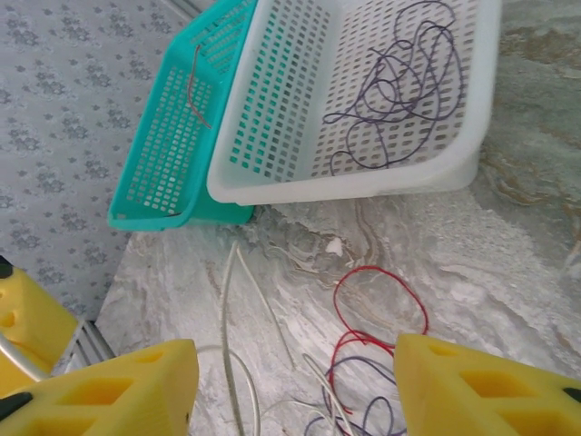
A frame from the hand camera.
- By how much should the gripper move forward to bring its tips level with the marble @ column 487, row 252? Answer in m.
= 0.155
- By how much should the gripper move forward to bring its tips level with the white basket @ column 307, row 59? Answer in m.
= 0.409
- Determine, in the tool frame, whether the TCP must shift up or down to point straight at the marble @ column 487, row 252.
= down
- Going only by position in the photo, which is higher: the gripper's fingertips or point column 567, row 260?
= point column 567, row 260
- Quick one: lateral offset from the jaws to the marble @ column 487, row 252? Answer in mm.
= 144 to the right
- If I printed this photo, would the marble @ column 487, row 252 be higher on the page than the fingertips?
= yes
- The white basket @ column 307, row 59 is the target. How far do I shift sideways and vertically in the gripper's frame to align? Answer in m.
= 0.020 to the right, then 0.063 up
